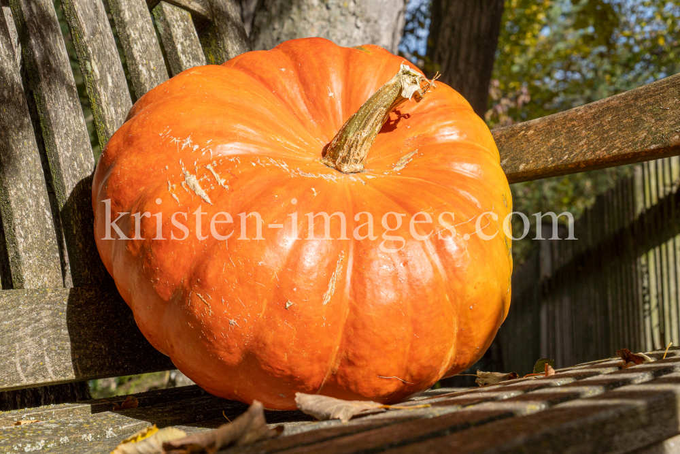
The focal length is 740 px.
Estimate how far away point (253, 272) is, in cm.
62.4
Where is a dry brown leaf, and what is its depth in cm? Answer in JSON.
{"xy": [344, 406], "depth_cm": 58.1}
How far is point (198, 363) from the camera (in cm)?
64.9
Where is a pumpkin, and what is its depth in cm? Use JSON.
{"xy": [307, 273], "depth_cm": 62.9}
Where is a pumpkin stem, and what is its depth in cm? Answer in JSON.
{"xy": [372, 120], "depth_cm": 72.5}
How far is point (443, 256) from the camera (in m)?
0.668
